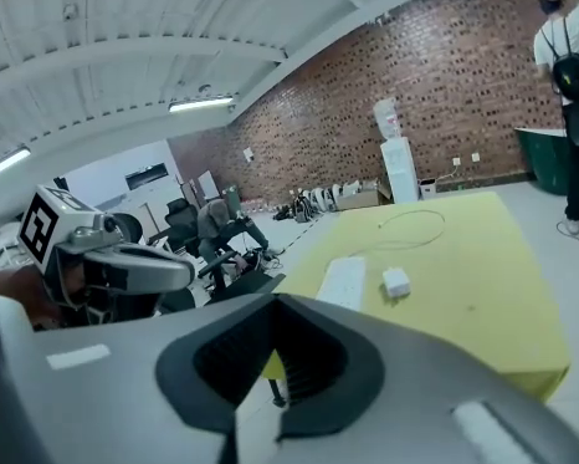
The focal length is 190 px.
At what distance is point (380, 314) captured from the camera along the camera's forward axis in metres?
0.34

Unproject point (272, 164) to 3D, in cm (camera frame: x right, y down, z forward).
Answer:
(-35.8, -143.8, 383.8)

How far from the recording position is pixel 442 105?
155.7 centimetres

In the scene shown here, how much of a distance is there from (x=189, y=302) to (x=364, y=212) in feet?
2.94

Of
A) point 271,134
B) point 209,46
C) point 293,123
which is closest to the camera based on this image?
point 209,46

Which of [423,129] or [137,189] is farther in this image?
[137,189]

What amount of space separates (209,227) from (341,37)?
119.20 inches

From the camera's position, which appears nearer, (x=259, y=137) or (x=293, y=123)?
(x=293, y=123)

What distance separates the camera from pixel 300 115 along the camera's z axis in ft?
9.29

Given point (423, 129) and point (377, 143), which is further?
point (377, 143)

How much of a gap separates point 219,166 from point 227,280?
4306 mm

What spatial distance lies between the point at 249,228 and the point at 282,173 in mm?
1959

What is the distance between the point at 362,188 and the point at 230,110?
140.80 inches

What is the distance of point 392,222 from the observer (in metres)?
0.61

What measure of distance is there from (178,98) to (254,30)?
1.90m

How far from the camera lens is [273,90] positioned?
9.305 ft

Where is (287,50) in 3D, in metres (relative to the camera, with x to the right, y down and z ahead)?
(0.006, -3.011, 2.271)

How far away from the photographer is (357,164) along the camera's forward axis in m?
2.70

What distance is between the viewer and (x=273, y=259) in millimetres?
2343

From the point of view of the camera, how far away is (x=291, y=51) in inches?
88.69

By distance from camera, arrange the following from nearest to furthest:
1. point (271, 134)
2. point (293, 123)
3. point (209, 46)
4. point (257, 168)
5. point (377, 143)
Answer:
point (209, 46) → point (377, 143) → point (293, 123) → point (271, 134) → point (257, 168)

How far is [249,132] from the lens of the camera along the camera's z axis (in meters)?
3.77

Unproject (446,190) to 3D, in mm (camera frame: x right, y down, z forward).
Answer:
(2079, -465, 2040)
